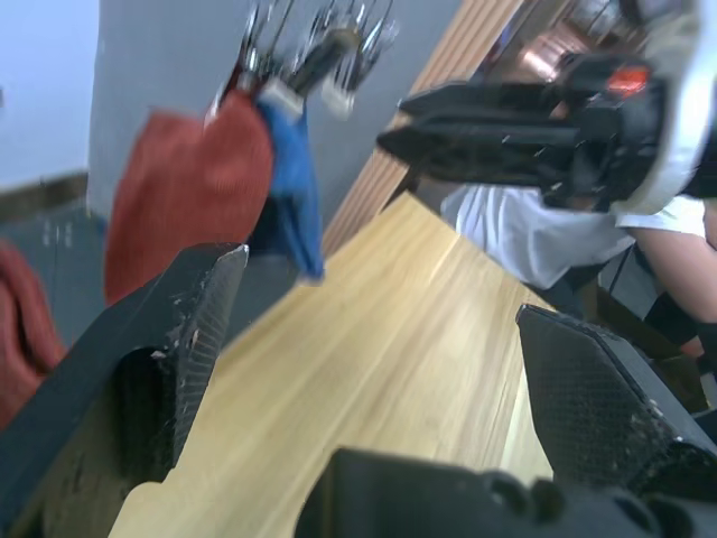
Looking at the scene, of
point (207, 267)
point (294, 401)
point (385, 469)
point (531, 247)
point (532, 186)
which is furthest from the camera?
point (531, 247)

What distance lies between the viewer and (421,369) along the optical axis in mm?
401

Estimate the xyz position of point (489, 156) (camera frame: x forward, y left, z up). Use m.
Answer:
(0.171, -0.051, 0.043)

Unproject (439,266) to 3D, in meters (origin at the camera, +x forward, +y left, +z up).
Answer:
(0.507, -0.093, 0.002)

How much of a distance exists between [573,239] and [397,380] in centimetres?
64.2

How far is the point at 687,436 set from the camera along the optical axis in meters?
0.061

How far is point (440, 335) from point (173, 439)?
15.21 inches

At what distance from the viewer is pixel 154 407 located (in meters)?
0.065

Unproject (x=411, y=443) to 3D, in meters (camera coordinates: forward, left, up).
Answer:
(0.351, -0.043, -0.138)

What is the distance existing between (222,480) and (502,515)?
294 millimetres

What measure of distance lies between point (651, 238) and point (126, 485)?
34.33 inches

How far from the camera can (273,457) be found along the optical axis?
0.318 metres

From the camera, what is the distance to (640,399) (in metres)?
0.067

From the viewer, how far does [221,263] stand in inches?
3.20

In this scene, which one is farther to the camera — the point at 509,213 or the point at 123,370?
the point at 509,213

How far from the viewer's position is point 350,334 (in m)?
0.407

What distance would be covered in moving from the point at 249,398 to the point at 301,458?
0.205ft

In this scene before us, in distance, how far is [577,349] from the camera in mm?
83

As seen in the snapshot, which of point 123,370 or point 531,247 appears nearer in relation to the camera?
point 123,370

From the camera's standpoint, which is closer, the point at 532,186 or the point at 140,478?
the point at 140,478

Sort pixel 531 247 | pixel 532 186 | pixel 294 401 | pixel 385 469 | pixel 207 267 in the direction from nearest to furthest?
pixel 385 469
pixel 207 267
pixel 532 186
pixel 294 401
pixel 531 247

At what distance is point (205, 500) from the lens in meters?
0.288

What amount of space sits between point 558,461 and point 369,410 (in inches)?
11.31
